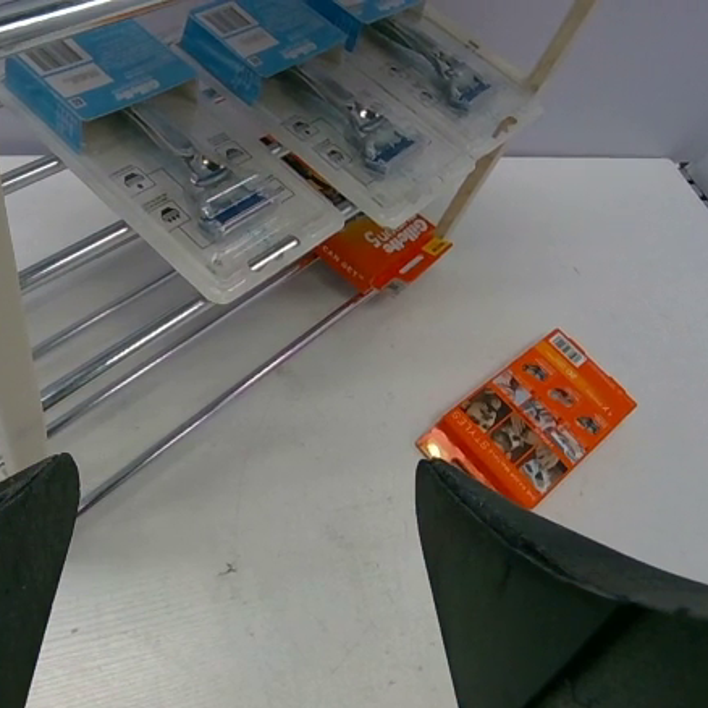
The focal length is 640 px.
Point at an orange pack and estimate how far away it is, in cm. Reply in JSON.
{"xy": [543, 413], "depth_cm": 53.6}
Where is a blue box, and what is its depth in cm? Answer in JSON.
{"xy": [76, 80], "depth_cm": 33.1}
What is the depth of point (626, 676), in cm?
6.4
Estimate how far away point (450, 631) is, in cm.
12.3
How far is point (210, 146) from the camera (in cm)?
35.6
